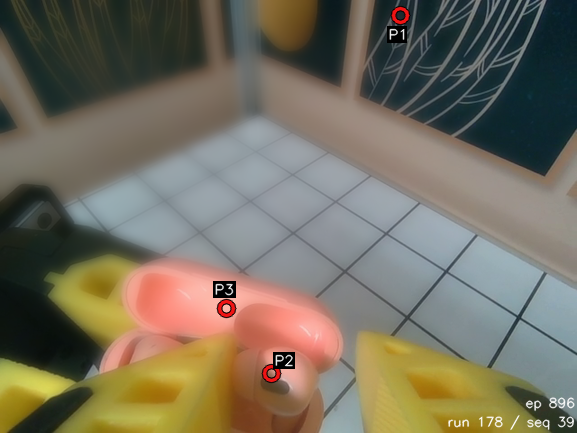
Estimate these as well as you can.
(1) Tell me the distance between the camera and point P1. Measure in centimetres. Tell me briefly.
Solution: About 49.8 cm.
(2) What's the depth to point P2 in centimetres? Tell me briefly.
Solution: Depth: 8.3 cm.
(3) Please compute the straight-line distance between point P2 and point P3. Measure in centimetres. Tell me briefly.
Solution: Best guess: 2.1 cm.
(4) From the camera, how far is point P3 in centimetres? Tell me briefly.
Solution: Around 9.4 cm.
